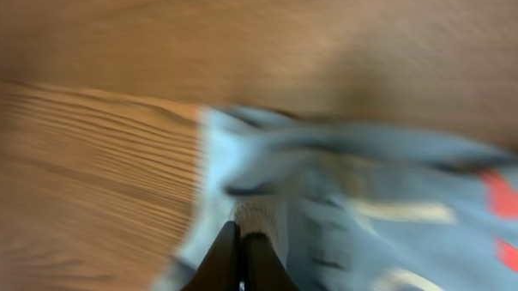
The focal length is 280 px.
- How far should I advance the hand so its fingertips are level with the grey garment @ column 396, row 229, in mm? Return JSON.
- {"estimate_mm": 47}
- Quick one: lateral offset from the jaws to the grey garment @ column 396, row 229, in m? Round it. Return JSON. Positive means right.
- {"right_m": 0.09}
